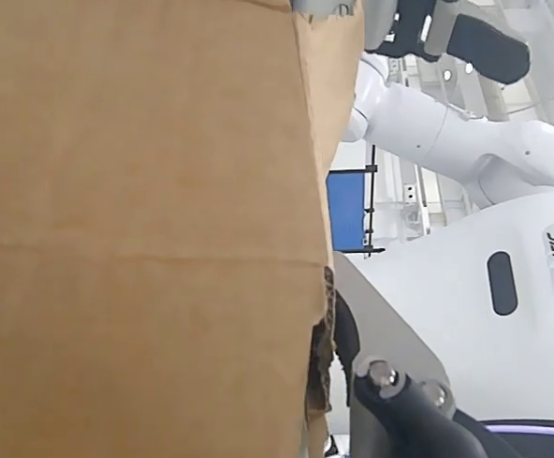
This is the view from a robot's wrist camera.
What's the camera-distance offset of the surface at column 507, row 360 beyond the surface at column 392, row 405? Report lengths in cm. 28.9 cm
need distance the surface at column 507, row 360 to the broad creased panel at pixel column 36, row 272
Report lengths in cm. 40.4 cm
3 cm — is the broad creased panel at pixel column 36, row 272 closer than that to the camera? no
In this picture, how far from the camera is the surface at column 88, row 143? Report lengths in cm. 6.6 cm
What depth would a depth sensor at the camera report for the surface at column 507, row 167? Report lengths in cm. 54.7 cm
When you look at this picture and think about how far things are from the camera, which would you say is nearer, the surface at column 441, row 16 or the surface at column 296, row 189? the surface at column 296, row 189
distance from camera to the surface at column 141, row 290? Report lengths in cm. 5.6 cm
